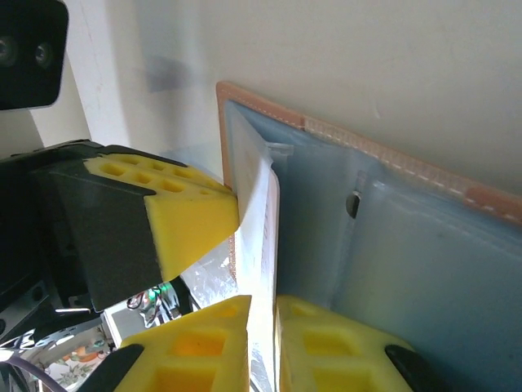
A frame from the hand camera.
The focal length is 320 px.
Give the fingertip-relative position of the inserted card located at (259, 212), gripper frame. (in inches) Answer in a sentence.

To touch the inserted card located at (259, 212), the robot must shift its gripper 0.1 inches to the left, 0.7 inches up and 1.0 inches forward.

